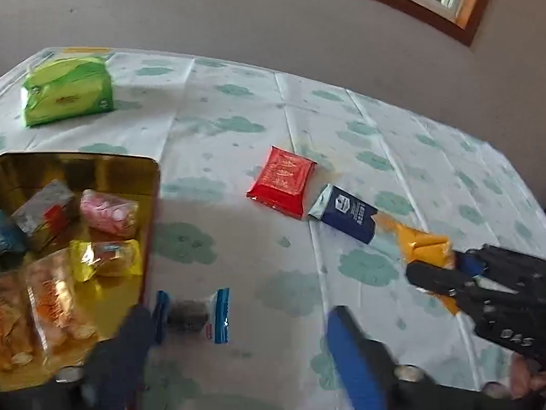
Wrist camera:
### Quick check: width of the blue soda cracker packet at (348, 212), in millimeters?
73

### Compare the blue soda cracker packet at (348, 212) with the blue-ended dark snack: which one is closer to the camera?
blue-ended dark snack

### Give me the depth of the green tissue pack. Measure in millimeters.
357

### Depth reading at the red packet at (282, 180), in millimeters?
352

